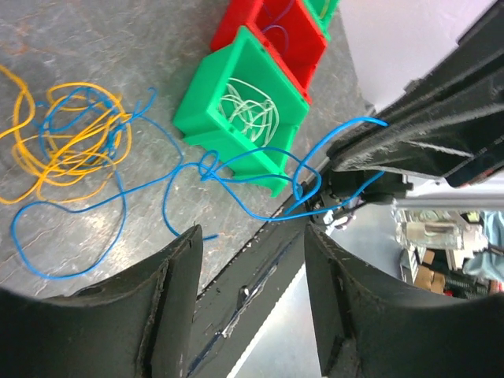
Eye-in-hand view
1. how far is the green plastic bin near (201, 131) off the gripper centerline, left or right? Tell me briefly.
Close to 2.2 inches to the left.
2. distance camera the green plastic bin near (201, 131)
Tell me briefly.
Depth: 13.1 inches.
